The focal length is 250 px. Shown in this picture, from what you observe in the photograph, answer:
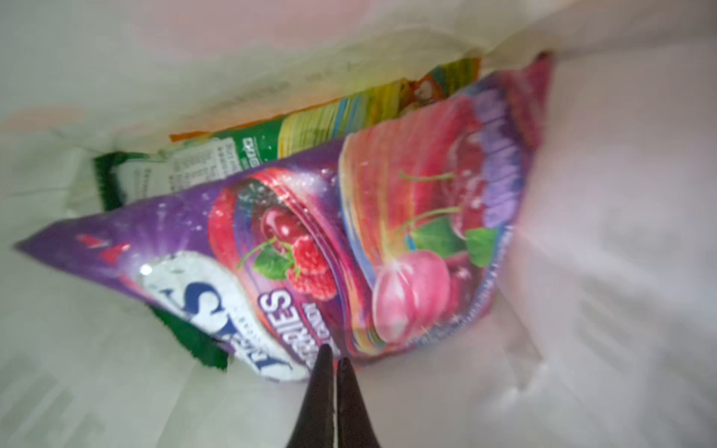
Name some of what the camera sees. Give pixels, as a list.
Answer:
- purple packet [349,232]

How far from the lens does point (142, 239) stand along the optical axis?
3.42 inches

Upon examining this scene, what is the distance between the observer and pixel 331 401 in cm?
6.8

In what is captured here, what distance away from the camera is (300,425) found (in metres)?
0.06
